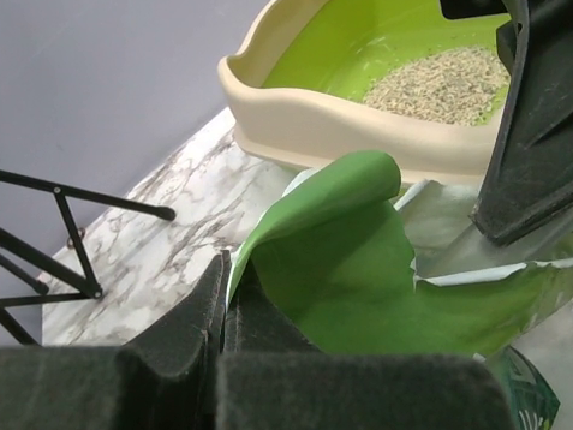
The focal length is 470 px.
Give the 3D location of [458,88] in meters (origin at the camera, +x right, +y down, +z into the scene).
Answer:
(0.177, -0.131, 0.494)

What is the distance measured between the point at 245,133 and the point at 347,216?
374 mm

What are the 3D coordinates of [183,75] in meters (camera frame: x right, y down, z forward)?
(-0.155, -0.210, 0.694)

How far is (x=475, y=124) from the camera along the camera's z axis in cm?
46.5

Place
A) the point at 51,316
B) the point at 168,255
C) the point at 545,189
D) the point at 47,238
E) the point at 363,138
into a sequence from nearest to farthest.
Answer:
the point at 545,189 → the point at 363,138 → the point at 168,255 → the point at 51,316 → the point at 47,238

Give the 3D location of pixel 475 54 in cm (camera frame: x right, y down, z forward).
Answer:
(20.2, -17.3, 51.5)

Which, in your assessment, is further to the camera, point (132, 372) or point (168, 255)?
point (168, 255)

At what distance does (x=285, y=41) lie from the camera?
0.559m

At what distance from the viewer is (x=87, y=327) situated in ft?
1.989

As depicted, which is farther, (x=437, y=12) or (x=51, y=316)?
(x=51, y=316)

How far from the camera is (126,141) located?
71.8cm

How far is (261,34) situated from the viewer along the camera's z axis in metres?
0.519

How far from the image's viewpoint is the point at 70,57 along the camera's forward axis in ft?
2.018

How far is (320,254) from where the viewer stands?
0.141 meters

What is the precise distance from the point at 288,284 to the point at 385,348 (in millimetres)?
42

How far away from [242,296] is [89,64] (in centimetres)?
62.8

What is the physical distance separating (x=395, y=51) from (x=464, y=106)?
14.9cm

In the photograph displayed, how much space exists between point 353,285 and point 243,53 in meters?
0.401

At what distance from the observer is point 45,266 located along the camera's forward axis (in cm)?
54.9

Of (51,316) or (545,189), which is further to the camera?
(51,316)

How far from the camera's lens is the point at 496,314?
176 mm

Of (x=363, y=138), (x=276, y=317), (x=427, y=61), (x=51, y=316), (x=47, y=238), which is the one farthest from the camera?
(x=47, y=238)
